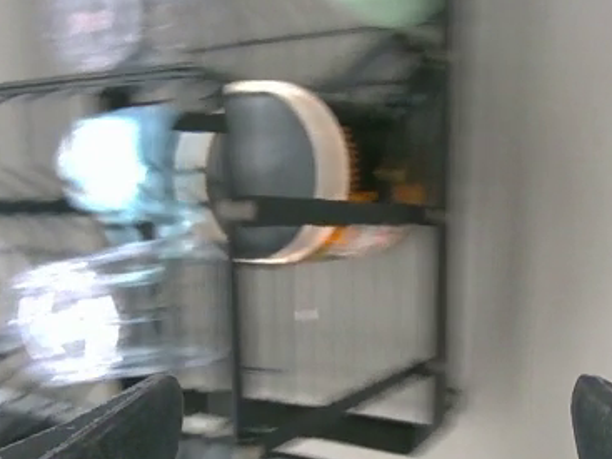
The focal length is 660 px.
Looking at this photo, what's the depth of the rack near (342, 414)?
approximately 31.4 cm

Which of the spot at (434, 172) or the spot at (104, 64) is the shorter distance from the camera?
the spot at (434, 172)

Give the depth of the spot at (482, 292) relative to the camera.
approximately 44.4 cm

What's the additional depth of the spot at (292, 271) compared with the spot at (109, 299)?
approximately 26.2 cm

how far between the spot at (134, 25) and the spot at (434, 172)
approximately 22.2 cm

distance from camera to the spot at (134, 25)?
approximately 46.1 cm

Any idea how far the rack near (342, 414) is from the spot at (386, 344)?
approximately 17.8 cm

